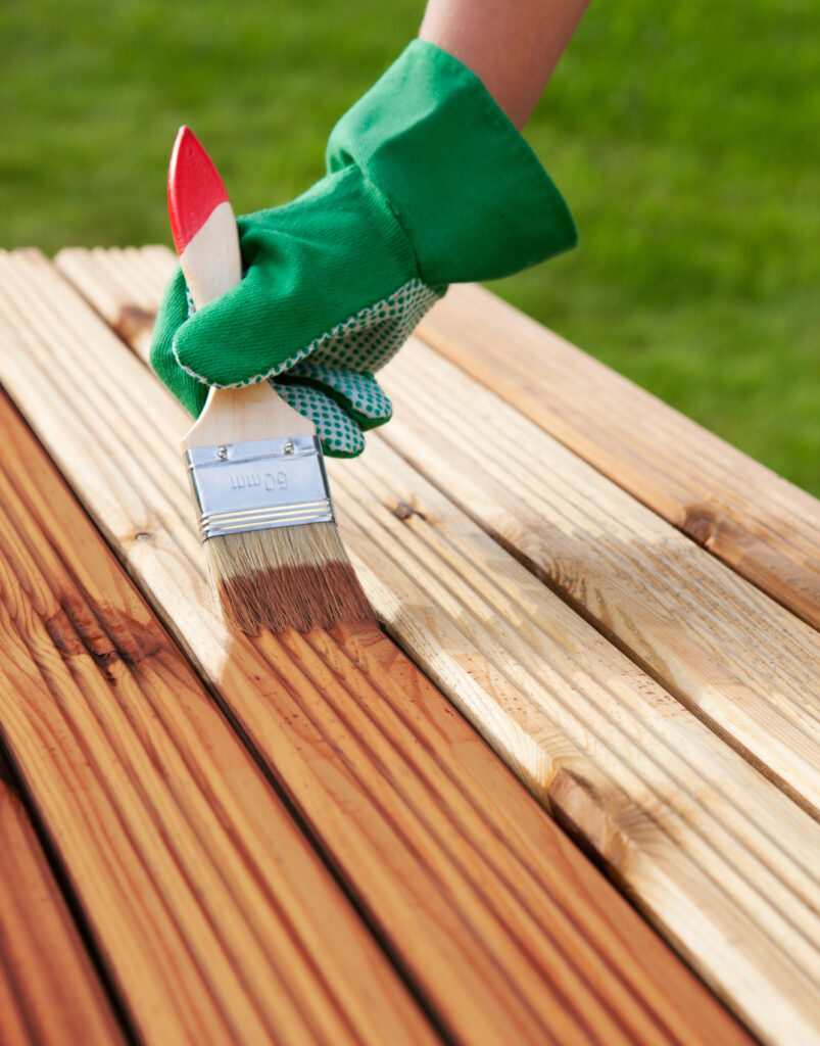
**How far into the scene is the wooden brush handle, counting from the camera?
1: 73.6 cm
2: 43.8 cm**
1

**In the actual world, the glove cuff at [451, 170] is how far from the wooden brush handle at [212, 280]?
1: 11.1 cm
2: 16.2 cm**
1

**How far does the point at [528, 770] lie from the point of view of this shot?
1: 126.2 cm
2: 62.9 cm
3: 89.1 cm
4: 178.6 cm**
2

**Roughly how far is the point at [394, 380] from the paintbrush at [252, 448] in the actual scene?
1: 2.7 cm
2: 10.7 cm
3: 21.3 cm
4: 5.4 cm**
3

